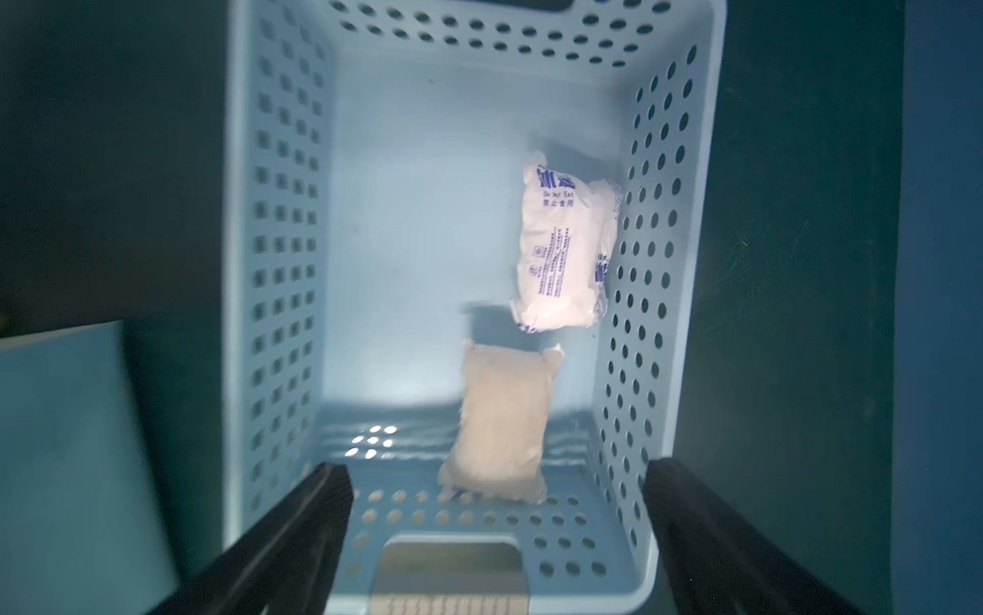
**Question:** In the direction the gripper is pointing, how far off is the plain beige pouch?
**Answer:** Around 9.7 centimeters.

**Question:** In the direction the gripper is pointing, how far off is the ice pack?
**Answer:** Around 13.4 centimeters.

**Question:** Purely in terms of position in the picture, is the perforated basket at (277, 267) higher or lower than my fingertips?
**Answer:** Higher.

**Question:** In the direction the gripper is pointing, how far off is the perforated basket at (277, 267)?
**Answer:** Around 10.7 centimeters.

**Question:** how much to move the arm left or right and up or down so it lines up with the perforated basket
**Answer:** Left 11.6 centimeters, up 1.6 centimeters.

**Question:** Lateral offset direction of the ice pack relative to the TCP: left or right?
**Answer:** Right.

